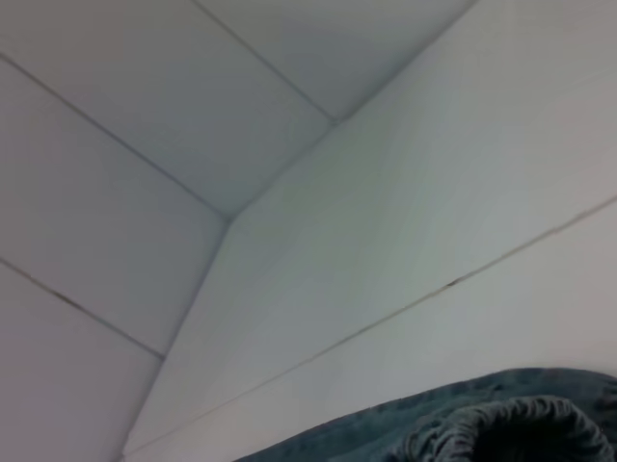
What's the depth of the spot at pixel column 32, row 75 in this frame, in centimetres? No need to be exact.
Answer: 105
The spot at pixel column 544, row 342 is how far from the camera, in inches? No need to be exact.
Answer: 14
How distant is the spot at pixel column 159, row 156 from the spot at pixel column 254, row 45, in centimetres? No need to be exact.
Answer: 32
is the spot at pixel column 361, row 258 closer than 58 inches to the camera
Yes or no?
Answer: Yes
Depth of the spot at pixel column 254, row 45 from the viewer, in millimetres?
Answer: 912
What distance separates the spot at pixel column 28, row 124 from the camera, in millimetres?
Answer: 1045
